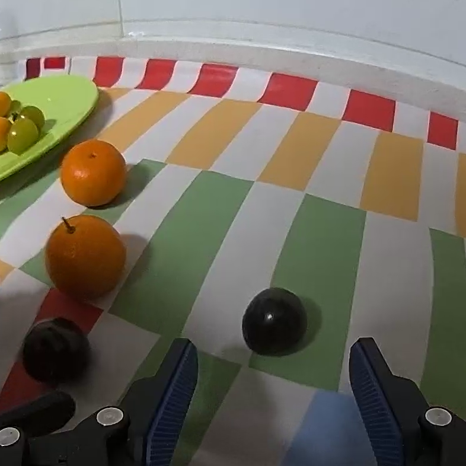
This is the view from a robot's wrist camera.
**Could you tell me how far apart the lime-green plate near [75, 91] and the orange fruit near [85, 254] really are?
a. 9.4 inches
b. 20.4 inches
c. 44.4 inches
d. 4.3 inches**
a. 9.4 inches

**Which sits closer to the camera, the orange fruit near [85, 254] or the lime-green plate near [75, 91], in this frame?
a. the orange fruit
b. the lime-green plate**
a. the orange fruit

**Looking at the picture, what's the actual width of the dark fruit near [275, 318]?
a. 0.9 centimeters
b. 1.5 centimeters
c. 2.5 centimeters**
c. 2.5 centimeters

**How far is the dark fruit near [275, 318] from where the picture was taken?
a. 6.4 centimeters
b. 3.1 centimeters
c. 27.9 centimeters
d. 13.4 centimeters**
d. 13.4 centimeters

